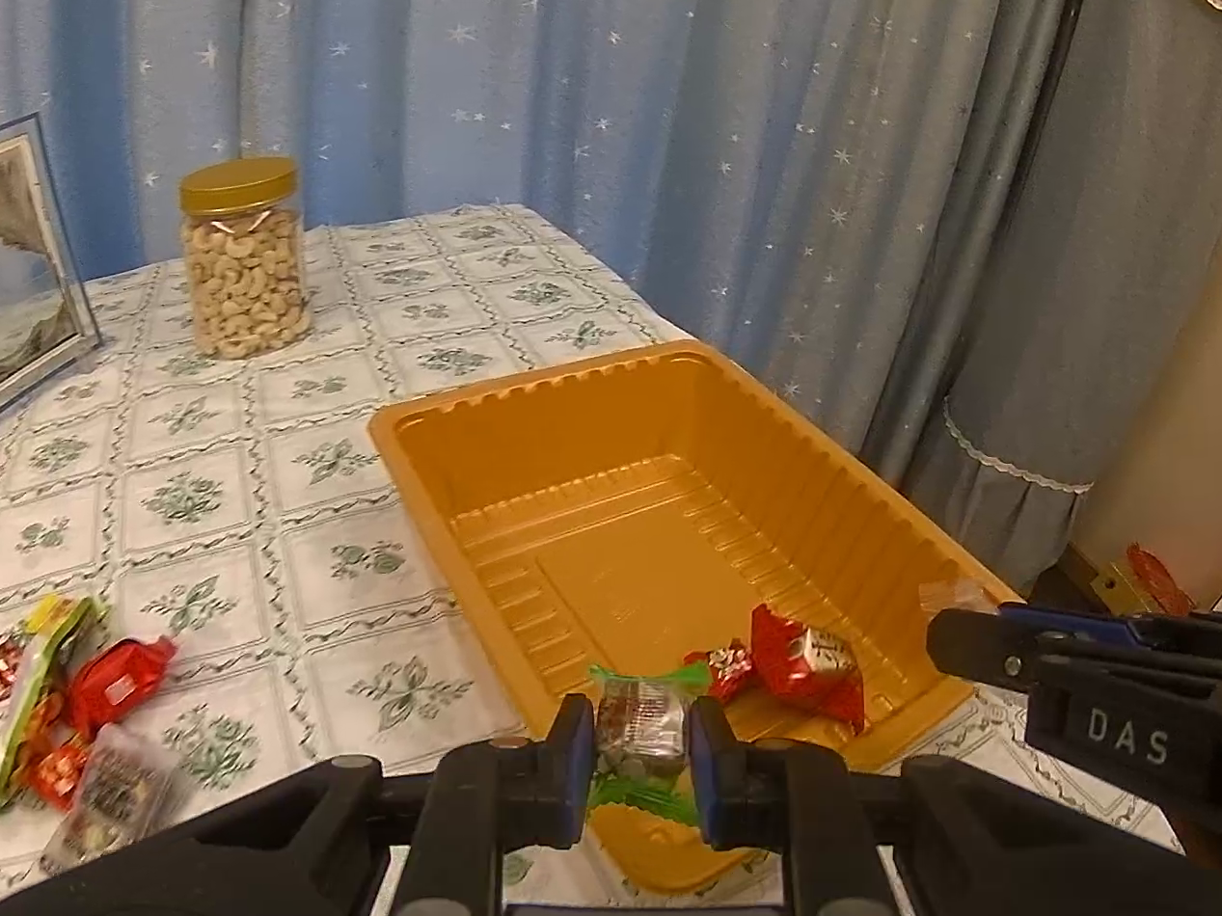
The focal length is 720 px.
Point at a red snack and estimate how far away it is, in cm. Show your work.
Pixel: (805, 664)
Edge pixels: (793, 705), (824, 631)
Size in the image = √((824 − 793)² + (705 − 631)²) = 80 px
True size ≈ 3.4 cm
Distance = focal length × true size / size in the image = 720 × 3.4 / 80 = 30.6 cm
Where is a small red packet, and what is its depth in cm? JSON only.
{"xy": [120, 677], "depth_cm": 24.5}
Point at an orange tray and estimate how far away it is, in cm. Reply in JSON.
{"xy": [612, 512], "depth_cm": 39.9}
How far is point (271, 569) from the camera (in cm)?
33.4
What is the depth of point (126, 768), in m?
0.22
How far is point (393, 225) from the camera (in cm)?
70.5
